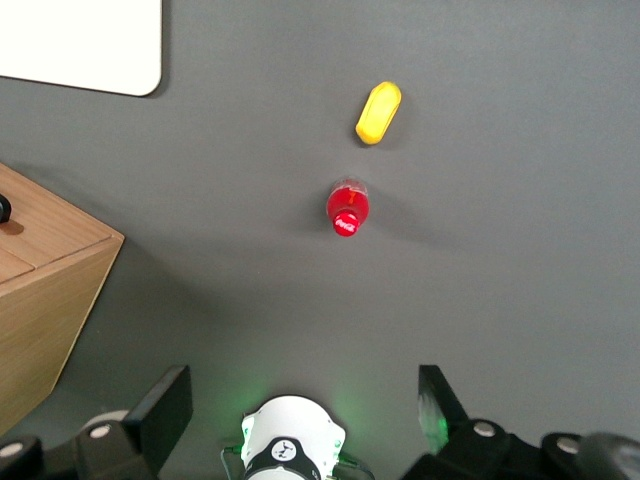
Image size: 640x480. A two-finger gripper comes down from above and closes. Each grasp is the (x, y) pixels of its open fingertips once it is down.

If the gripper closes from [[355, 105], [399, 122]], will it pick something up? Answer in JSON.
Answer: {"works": true}

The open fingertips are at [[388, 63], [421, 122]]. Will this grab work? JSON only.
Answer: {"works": false, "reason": "slips"}

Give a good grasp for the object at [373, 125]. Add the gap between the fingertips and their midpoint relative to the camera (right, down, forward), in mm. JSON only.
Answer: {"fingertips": [[357, 104], [396, 123]], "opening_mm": 60, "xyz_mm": [72, -173, 526]}

